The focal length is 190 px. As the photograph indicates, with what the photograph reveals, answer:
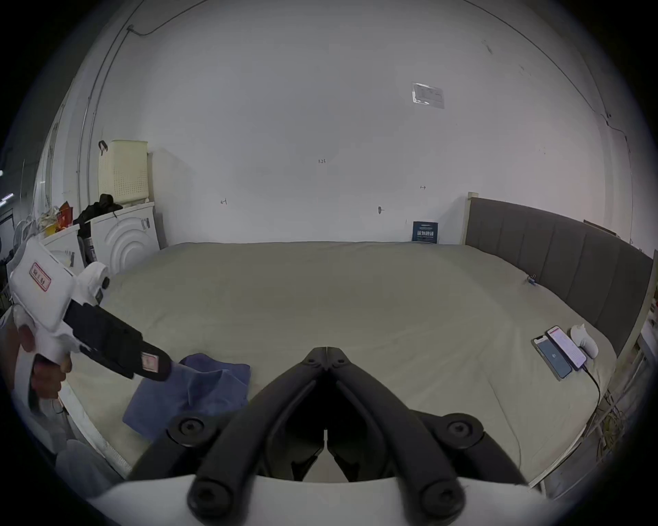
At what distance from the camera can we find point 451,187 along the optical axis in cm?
102.2

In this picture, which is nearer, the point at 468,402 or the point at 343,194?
the point at 468,402

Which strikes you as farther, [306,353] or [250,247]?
[250,247]

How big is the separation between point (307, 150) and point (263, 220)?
497mm

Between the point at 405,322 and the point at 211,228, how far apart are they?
4.204ft

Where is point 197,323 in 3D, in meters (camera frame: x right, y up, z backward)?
(-0.318, -0.144, -0.388)

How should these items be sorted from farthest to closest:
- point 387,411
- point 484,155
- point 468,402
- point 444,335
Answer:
1. point 484,155
2. point 444,335
3. point 468,402
4. point 387,411

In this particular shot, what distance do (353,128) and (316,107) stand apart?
0.830 ft

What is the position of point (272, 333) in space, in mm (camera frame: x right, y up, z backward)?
(-120, -149, -384)

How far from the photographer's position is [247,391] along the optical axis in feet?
0.789

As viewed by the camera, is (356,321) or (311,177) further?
(311,177)

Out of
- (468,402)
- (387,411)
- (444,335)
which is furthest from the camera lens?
(444,335)

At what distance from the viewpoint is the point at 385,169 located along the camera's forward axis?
1013mm

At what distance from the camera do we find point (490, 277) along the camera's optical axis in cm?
56.5

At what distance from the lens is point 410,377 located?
279 millimetres

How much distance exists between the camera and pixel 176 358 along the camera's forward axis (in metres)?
0.277

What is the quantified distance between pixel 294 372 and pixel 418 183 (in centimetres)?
122.1

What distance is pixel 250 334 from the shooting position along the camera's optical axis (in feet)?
1.237

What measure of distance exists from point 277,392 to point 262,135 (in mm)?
1254

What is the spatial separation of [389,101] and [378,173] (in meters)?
0.473

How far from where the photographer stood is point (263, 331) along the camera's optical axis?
1.272 feet

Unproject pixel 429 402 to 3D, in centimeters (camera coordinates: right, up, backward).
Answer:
(15.7, -21.8, -22.7)

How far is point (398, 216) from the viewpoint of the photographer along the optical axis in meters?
1.107
